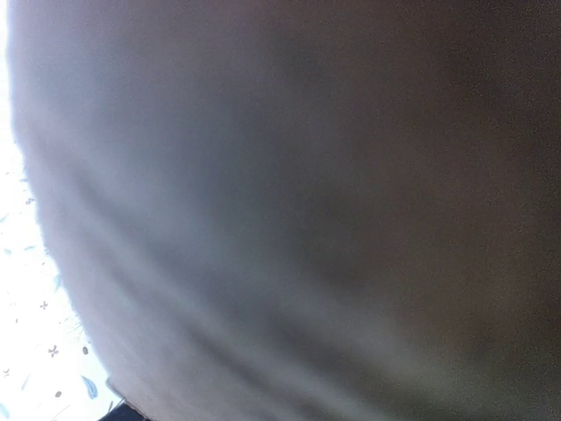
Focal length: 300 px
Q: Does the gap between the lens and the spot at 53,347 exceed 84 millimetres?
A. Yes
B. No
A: A
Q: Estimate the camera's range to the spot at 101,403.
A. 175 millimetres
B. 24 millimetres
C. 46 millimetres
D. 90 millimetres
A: A
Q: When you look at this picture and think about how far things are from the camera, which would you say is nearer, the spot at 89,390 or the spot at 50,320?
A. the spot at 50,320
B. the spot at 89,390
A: B
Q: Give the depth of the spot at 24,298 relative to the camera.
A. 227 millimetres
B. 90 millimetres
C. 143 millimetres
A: A
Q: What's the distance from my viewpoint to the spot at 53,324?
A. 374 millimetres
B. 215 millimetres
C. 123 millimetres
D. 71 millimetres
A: B
